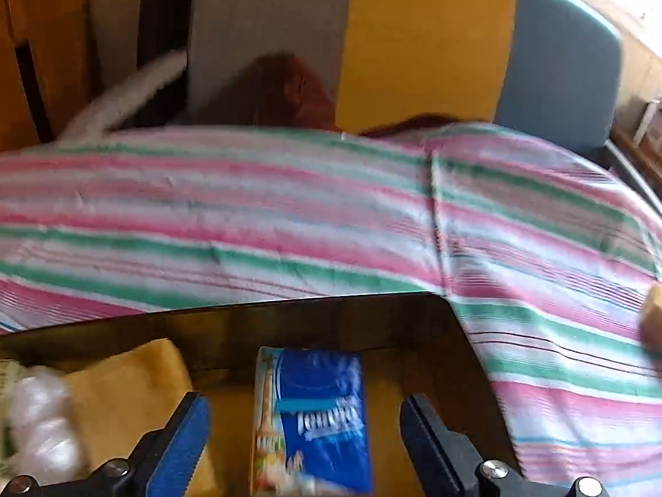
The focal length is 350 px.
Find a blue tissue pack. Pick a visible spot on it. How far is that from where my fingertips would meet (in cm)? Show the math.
Where the fingertips would meet: at (303, 393), depth ≈ 13.1 cm
Blue tissue pack: at (310, 410), depth ≈ 15.0 cm
Ahead = object depth - fingertip depth = 15.0 - 13.1 = 1.9 cm
Right of the fingertips ≈ 0.3 cm
Down from the fingertips ≈ 1.3 cm
Distance = √(ahead² + right² + down²) = √(1.9² + 0.3² + 1.3²) = 2.3 cm
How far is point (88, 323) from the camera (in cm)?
15.1
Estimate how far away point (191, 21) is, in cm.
62.1
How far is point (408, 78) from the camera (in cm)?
65.7
